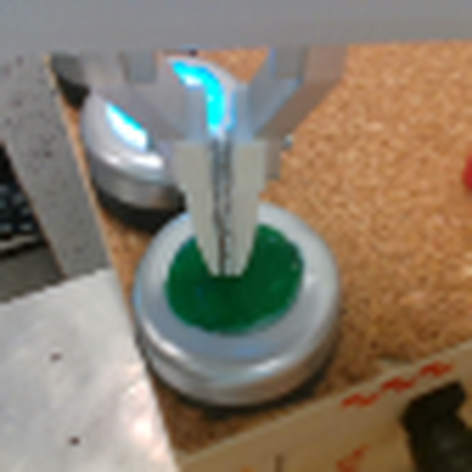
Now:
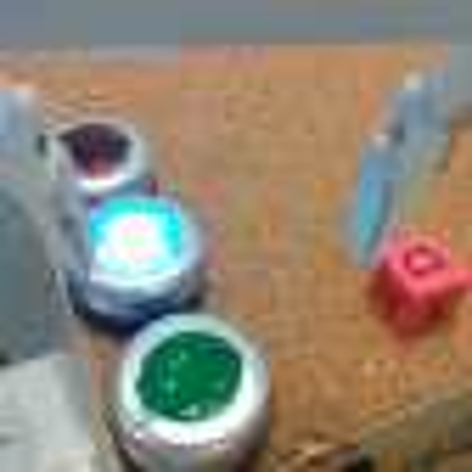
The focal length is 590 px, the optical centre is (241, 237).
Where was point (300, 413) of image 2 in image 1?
[376, 326]
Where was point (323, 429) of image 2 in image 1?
[405, 346]
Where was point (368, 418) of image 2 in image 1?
[464, 334]
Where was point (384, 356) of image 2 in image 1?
out of view
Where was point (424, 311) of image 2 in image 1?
out of view
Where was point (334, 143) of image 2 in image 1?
out of view
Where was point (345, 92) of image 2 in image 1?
out of view
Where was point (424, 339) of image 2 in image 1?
out of view
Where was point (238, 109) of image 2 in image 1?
out of view
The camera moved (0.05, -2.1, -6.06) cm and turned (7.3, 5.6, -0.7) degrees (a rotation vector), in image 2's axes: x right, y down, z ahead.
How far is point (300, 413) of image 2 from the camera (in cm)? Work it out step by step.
Same point in image 1: (376, 326)
Lens distortion: small
Corrected for the turn = (376, 326) rotated by (-7.3, -5.6, 0.7) degrees = (318, 404)
Parallax in x = 318 - 300 = 18 px
Pixels from centre = 318 - 241 = 77 px
Depth = (focal length * move right - pixels from centre * move ahead) / parallax = (590 * 0.05 - 77 * (-6.06)) / 18 = (29.5 - (-466.62)) / 18 = 496.12 / 18 = 27.6 cm
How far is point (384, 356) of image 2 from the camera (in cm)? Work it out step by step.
Same point in image 1: out of view, so can't triangulate
Depth: about 29.4 cm
